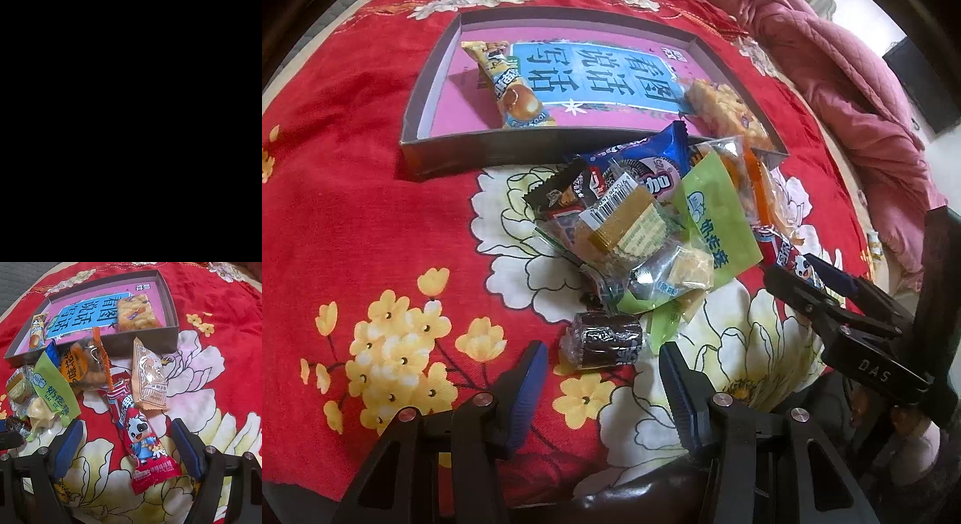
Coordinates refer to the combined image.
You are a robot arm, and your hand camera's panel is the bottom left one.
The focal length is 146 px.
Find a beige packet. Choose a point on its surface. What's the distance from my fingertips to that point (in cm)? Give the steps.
Where the fingertips would meet: pixel (128, 422), depth: about 12.9 cm
Beige packet: pixel (150, 378), depth: about 13.4 cm
Forward = object depth - fingertip depth = 13.4 - 12.9 = 0.5 cm
Right of the fingertips: about 2.0 cm
Down from the fingertips: about -4.1 cm
Straight-line distance = sqrt(forward^2 + right^2 + down^2) = sqrt(0.5^2 + 2.0^2 + (-4.1)^2) = 4.6 cm
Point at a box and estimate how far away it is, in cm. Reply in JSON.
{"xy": [145, 340], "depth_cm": 15.8}
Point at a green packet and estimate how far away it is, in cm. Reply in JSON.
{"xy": [53, 391], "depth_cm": 14.0}
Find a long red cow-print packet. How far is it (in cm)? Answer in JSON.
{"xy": [141, 432], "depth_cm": 10.6}
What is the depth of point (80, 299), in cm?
29.3
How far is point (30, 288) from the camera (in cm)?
58.0
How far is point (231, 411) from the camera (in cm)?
10.8
